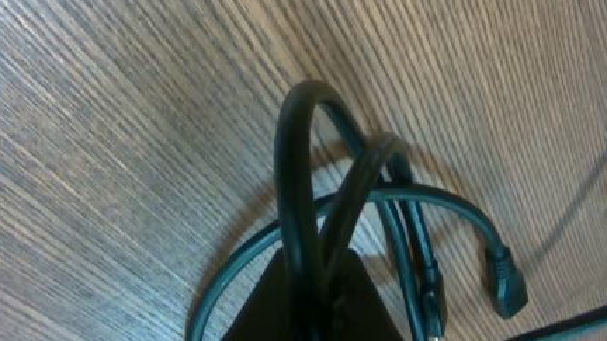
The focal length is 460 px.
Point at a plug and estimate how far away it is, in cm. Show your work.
Position in the image: (506, 286)
Opposite edges: (486, 288), (522, 275)
Size in pixels = sqrt((522 - 486)^2 + (288 - 275)^2) = 38 px
Actual size: about 1.6 cm
Distance = focal length * actual size / size in pixels = 460 * 1.6 / 38 = 19.4 cm
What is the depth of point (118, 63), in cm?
11.4
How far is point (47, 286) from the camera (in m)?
0.131
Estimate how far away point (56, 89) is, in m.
0.111
